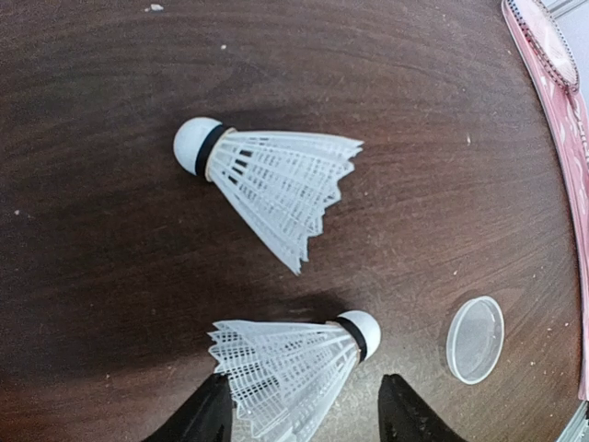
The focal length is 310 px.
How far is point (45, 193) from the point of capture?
11.4 centimetres

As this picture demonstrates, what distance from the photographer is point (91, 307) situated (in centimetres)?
11.7

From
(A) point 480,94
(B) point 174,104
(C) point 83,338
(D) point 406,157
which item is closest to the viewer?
(C) point 83,338

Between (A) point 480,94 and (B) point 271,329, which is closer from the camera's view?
(B) point 271,329

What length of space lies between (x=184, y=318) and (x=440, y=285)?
160 millimetres

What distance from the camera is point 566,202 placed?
304mm

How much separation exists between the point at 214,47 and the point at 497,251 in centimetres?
25.7

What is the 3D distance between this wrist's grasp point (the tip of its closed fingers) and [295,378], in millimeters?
13

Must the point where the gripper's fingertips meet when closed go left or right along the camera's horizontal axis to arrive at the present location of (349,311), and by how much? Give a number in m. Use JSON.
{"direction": "right", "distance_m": 0.023}

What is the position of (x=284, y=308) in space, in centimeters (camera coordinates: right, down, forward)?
(-0.9, 4.0, 15.2)

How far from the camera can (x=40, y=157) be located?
11.4cm

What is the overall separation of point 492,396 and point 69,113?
1.184 feet

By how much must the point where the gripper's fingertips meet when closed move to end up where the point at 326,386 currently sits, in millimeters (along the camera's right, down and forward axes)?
(8, 10, 20)

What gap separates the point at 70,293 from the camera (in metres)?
0.11

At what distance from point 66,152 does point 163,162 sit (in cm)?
5.3

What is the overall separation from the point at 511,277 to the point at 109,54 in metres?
0.34

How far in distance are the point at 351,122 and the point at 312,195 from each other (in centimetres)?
8.8

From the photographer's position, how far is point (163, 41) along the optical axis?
144 millimetres

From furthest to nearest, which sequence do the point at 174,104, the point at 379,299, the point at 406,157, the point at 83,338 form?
1. the point at 406,157
2. the point at 379,299
3. the point at 174,104
4. the point at 83,338

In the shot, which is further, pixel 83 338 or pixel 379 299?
pixel 379 299

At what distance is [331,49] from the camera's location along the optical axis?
18.6cm

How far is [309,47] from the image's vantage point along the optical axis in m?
0.18

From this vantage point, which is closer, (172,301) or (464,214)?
(172,301)

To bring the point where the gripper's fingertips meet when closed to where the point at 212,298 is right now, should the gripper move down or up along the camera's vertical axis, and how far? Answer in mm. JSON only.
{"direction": "up", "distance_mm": 21}

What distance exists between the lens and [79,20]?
0.409 ft

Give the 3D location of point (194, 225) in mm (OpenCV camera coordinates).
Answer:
(-51, -2, 141)

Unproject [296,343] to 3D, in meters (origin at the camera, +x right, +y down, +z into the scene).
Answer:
(-0.002, 0.043, 0.113)
